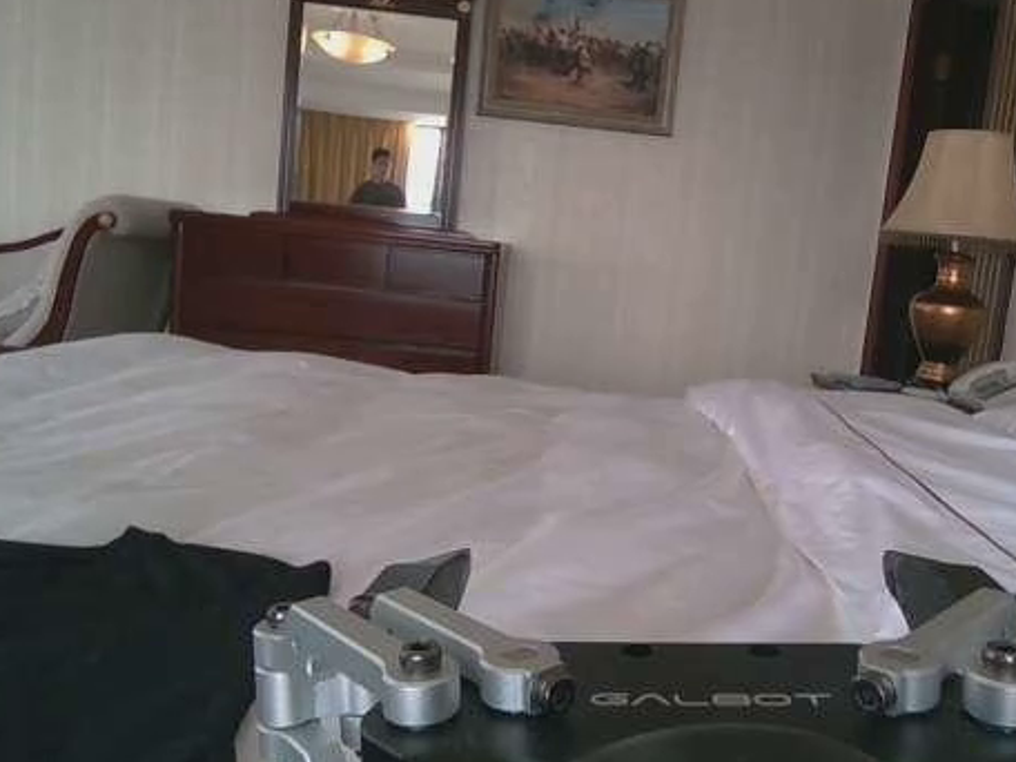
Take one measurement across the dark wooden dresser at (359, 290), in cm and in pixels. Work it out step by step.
Physical size: about 114.9 cm
Opposite edges: (175, 264), (494, 309)
Size in pixels = sqrt((494 - 175)^2 + (309 - 264)^2) = 322 px
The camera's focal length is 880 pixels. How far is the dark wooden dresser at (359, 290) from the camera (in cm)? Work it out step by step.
Distance from the camera = focal length * physical size / size in pixels = 880 * 114.9 / 322 = 314.0 cm
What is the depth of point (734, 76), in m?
3.644
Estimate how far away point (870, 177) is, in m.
3.740
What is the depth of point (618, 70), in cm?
359.5
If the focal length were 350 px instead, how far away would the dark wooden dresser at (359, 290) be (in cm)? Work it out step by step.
Distance from the camera = focal length * physical size / size in pixels = 350 * 114.9 / 322 = 124.9 cm
